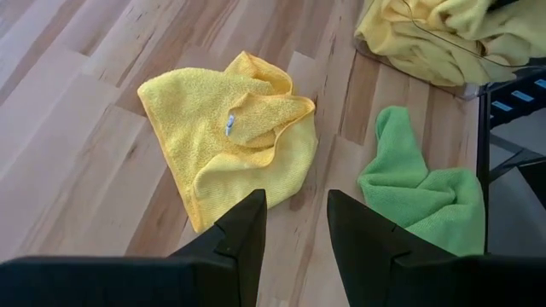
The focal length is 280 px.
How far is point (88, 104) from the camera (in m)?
0.31
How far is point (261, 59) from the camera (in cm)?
37.9
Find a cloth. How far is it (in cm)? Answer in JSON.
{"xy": [429, 200], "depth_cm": 32.3}
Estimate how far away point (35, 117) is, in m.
0.29
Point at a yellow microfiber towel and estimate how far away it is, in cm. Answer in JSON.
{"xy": [206, 105], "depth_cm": 32.4}
